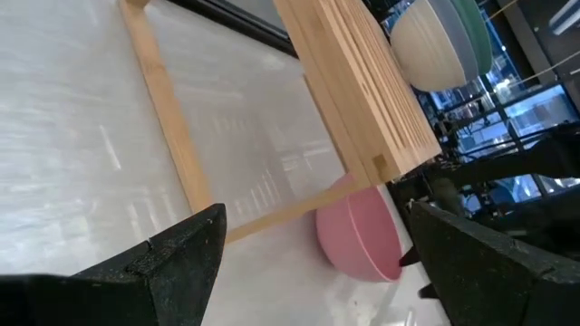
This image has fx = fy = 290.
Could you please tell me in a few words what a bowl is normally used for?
Holding food
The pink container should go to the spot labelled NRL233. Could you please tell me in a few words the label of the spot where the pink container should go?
NRL233
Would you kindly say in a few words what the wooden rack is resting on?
A shiny white surface
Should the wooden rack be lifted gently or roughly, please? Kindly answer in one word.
Gently
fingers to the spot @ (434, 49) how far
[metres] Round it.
0.39 metres
